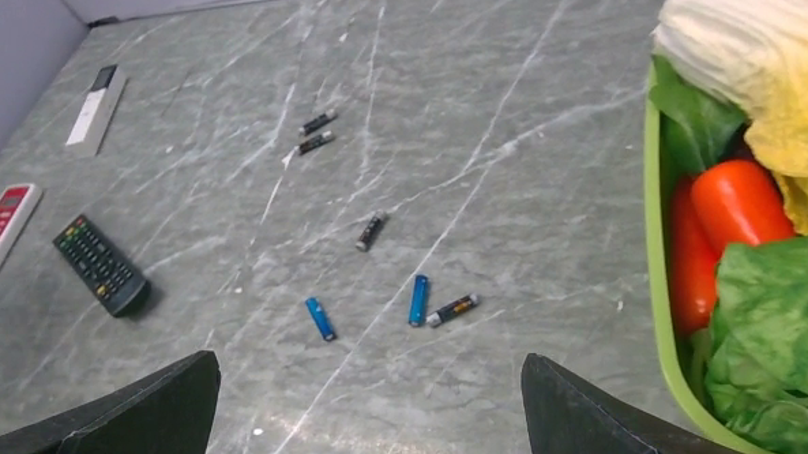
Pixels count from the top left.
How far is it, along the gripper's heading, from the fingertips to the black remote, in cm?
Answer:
Around 25.7 centimeters
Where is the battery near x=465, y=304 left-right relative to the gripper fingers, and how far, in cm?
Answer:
Right by 6.5 centimeters
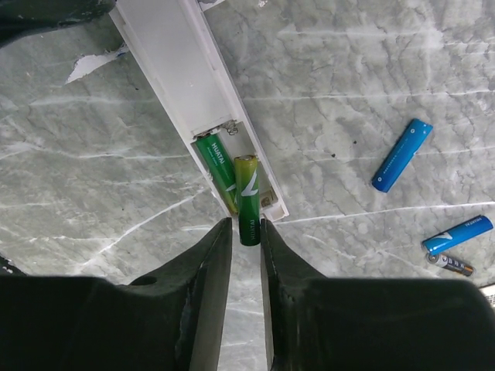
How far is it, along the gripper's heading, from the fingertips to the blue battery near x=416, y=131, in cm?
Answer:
Around 4.0 centimeters
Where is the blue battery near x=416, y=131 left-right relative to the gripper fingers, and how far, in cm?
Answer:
Right by 8.9 centimeters
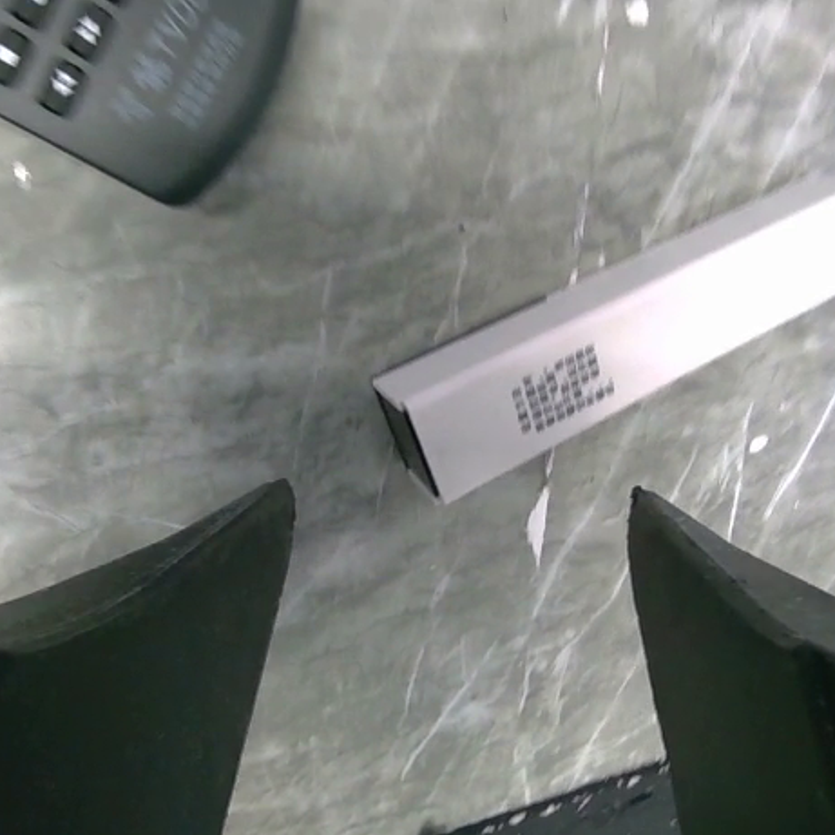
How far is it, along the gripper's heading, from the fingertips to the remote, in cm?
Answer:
Around 3.3 centimeters
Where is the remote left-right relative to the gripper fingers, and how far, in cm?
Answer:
Left by 5.0 centimeters
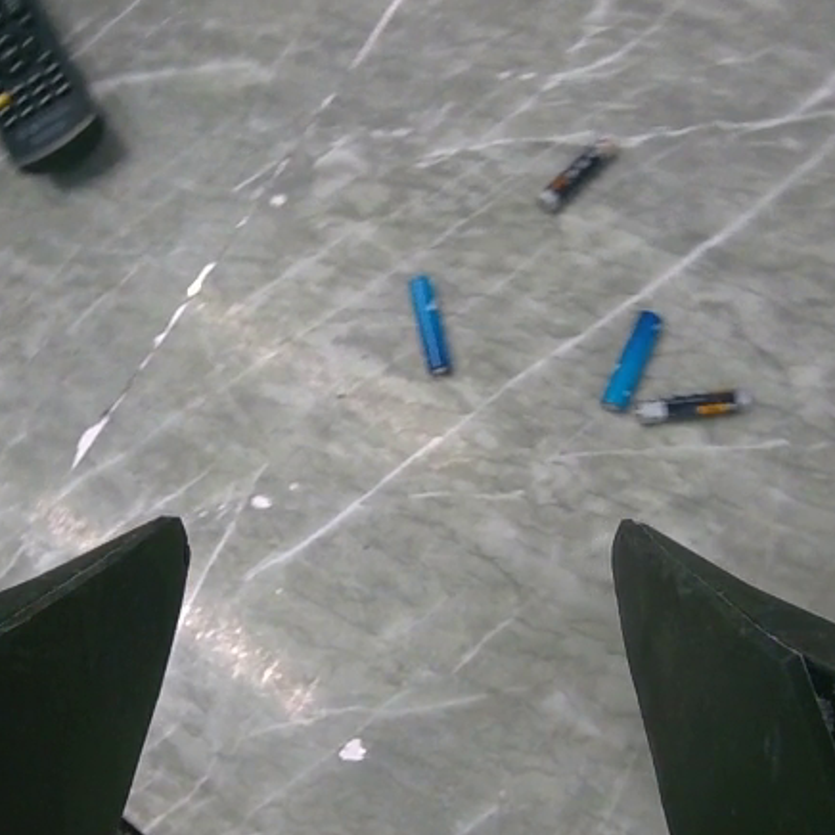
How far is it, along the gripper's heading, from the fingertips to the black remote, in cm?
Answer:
Around 27.1 centimeters
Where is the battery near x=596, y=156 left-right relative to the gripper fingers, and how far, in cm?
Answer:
Right by 8.0 centimeters
